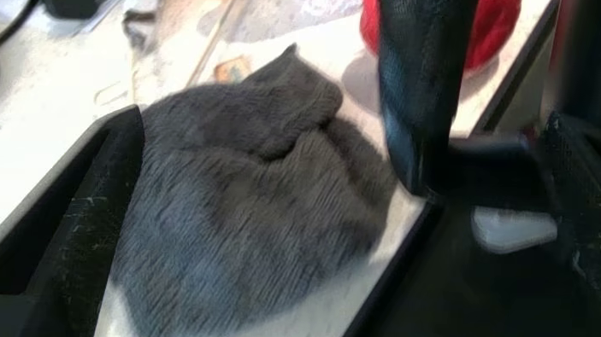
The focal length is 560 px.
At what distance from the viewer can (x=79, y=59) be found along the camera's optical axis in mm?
406

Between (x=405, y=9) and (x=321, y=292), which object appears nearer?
(x=405, y=9)

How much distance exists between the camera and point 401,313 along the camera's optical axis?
237 millimetres

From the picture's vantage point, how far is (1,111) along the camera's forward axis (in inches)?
15.48

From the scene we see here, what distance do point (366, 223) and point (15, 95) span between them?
0.295m

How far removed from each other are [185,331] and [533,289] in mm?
146

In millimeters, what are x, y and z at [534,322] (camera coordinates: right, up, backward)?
(93, -62, -222)

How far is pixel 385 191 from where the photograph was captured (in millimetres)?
258

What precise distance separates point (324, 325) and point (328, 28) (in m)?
0.193

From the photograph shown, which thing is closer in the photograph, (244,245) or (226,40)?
(244,245)

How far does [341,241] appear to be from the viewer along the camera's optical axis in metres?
0.234

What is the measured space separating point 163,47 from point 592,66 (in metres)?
0.307

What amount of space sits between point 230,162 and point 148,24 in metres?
0.177

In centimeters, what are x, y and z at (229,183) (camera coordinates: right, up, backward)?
(-3.1, -0.7, -24.2)

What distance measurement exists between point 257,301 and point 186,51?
0.687ft

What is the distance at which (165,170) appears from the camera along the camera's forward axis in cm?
24.5

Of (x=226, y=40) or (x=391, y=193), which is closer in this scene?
(x=391, y=193)

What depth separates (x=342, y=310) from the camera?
9.55 inches

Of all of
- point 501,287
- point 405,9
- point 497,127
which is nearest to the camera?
point 405,9

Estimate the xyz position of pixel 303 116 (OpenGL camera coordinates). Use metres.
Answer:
(0.001, 0.026, -0.275)

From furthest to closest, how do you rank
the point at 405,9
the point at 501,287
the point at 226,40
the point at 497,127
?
1. the point at 226,40
2. the point at 497,127
3. the point at 501,287
4. the point at 405,9

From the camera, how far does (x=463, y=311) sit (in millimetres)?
232

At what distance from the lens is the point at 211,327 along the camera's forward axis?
0.768 feet
